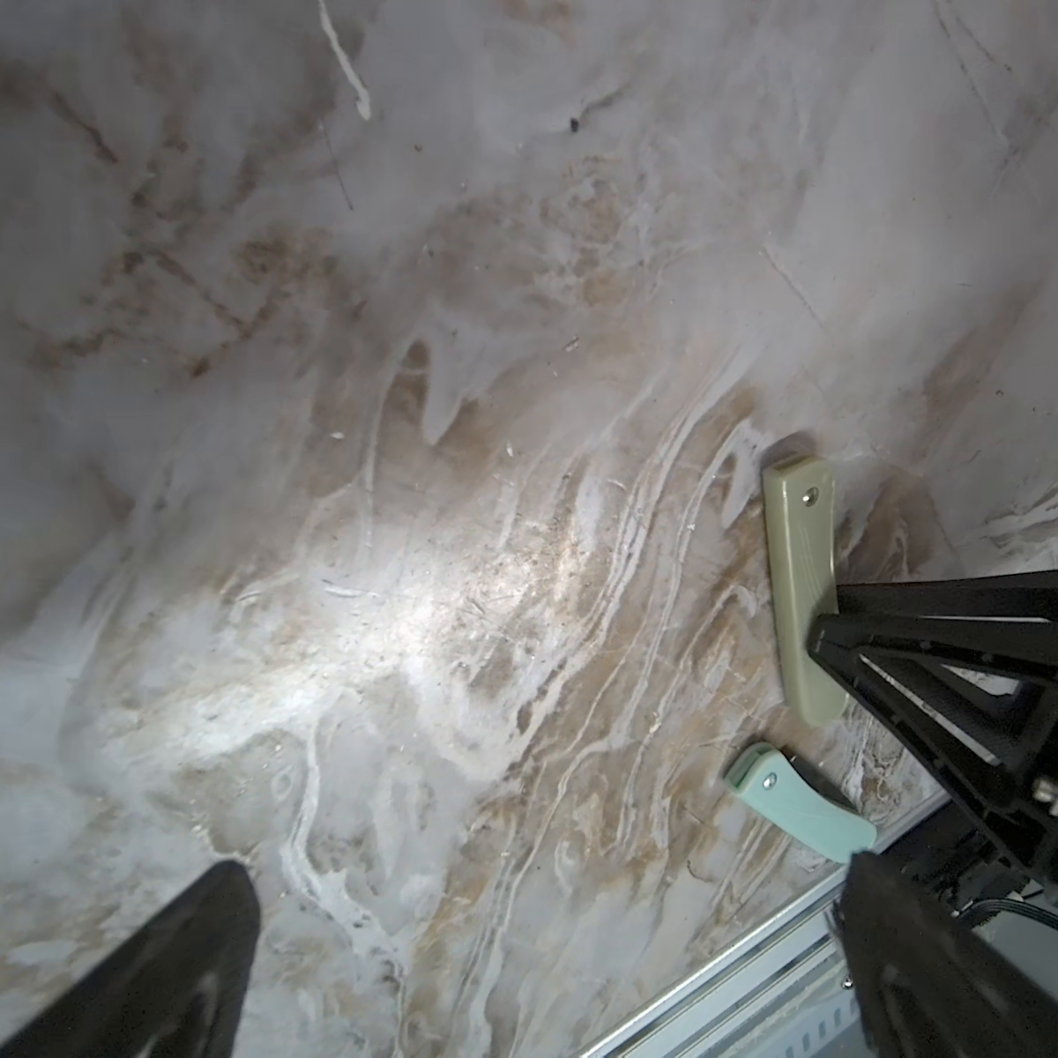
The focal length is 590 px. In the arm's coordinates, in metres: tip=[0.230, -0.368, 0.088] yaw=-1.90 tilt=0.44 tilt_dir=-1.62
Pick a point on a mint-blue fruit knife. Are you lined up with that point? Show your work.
Mint-blue fruit knife: at (797, 800)
Where the gripper would land: (434, 662)
Offset right in the picture: about 0.132 m
Offset up in the picture: about -0.082 m
Picture right, in the arm's axes = (cos(yaw), sin(yaw)) = (cos(-1.90), sin(-1.90)) = (-0.323, -0.946)
Picture up, in the arm's axes = (-sin(yaw), cos(yaw)) = (0.946, -0.323)
Move = offset right * picture right + offset up * picture up = 0.132 * (-0.323, -0.946) + (-0.082) * (0.946, -0.323) = (-0.120, -0.098) m
Goal = tip + move = (0.230, -0.368) + (-0.120, -0.098) = (0.110, -0.466) m
Length of the move = sqrt((-0.120)^2 + (-0.098)^2) = 0.155 m
Lined up (within 0.02 m)? 0.155 >= 0.02, so no
